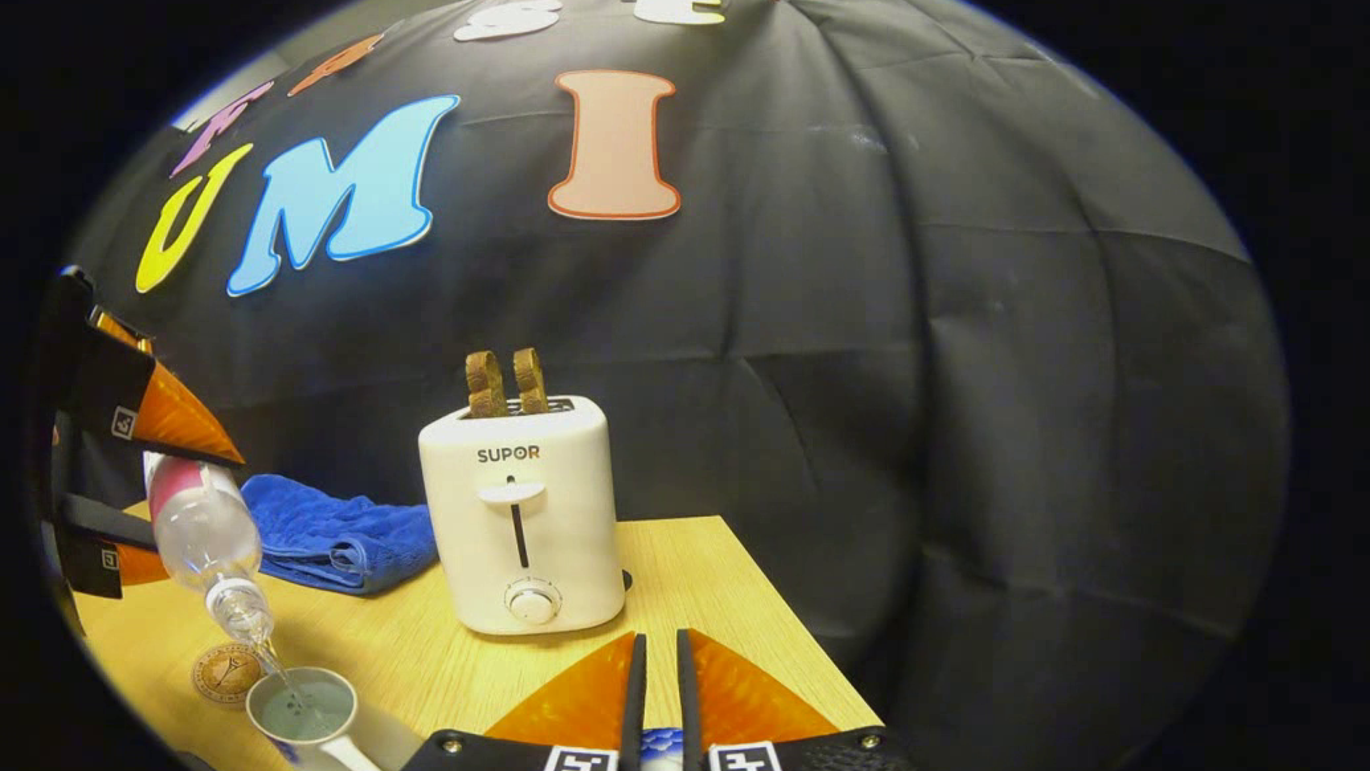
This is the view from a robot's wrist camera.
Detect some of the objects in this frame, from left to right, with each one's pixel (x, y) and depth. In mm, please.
- blue towel: [314, 538]; 319 mm
- white toaster: [522, 506]; 236 mm

